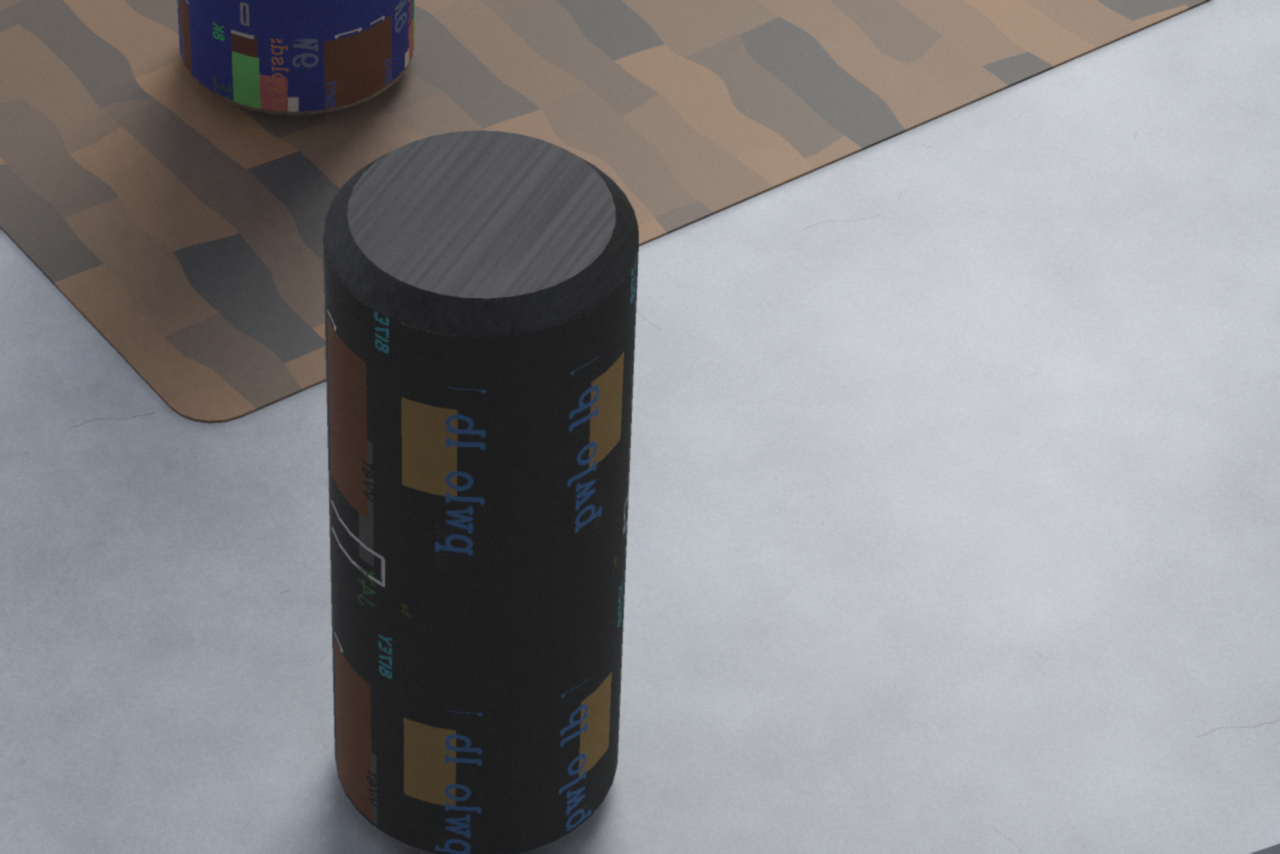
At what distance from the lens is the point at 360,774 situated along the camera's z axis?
78.0 cm

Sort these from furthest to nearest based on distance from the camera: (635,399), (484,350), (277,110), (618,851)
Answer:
(277,110), (635,399), (618,851), (484,350)

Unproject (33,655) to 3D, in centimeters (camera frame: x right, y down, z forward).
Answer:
(-11.7, 4.4, 82.1)

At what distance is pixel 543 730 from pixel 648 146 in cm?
21.8

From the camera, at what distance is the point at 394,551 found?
2.409 ft

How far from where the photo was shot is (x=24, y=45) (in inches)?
38.04

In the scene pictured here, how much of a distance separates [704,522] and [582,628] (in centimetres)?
10.7

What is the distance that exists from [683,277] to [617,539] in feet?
0.56

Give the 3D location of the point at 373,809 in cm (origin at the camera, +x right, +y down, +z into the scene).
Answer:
(-4.9, 7.0, 78.2)

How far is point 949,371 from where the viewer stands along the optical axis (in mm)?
893

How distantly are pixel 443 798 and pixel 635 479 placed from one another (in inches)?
4.54

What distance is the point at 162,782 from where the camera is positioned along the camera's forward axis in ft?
2.62

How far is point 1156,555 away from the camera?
85.2cm

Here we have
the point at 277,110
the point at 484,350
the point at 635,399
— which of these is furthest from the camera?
the point at 277,110

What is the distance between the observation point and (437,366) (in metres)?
0.70

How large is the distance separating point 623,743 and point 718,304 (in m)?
0.13

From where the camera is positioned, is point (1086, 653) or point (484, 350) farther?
point (1086, 653)

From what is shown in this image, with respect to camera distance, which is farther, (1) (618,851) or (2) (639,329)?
(2) (639,329)

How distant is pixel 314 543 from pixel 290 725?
5.1cm

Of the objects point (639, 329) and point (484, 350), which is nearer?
point (484, 350)

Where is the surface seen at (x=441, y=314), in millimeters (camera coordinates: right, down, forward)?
(-32, -18, 697)

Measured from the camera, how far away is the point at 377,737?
0.77m

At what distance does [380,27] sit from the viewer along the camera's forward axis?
0.94 meters
